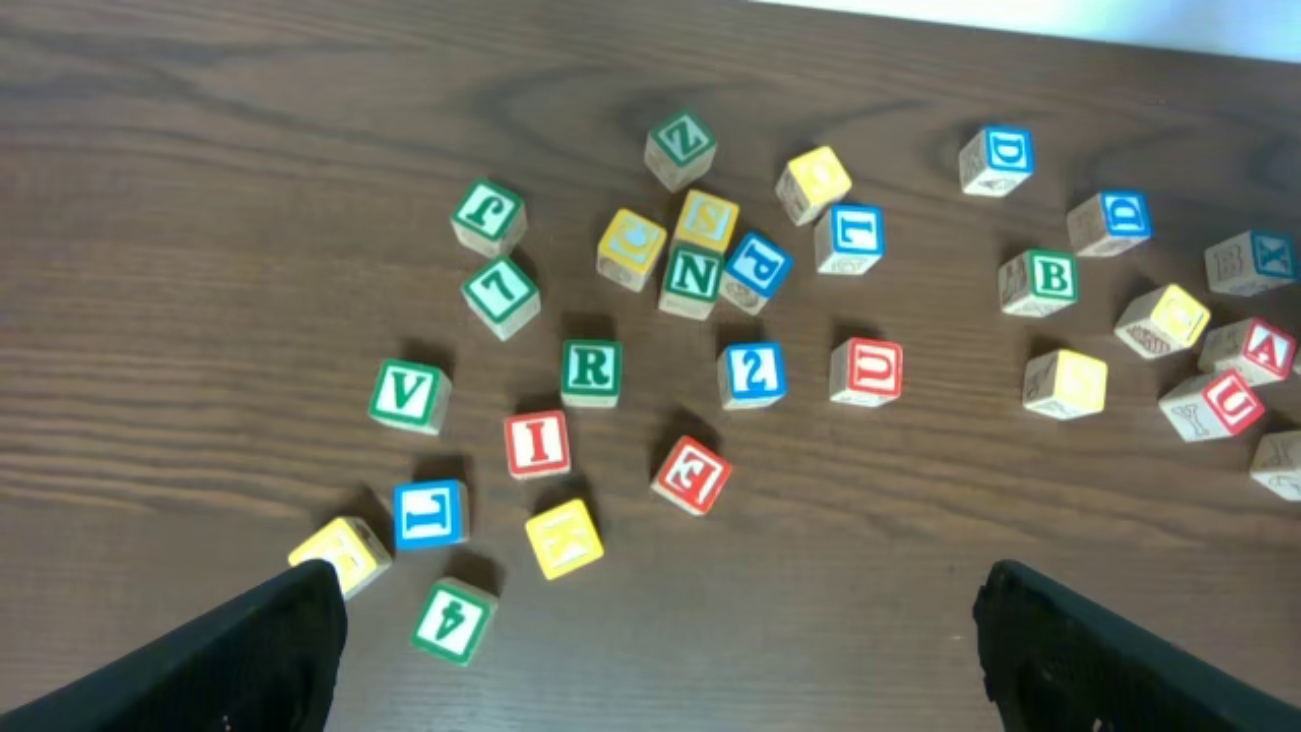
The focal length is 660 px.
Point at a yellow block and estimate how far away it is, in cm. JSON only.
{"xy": [566, 547], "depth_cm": 32.0}
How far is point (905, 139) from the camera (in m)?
0.432
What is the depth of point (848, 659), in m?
0.350
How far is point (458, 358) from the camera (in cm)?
36.6
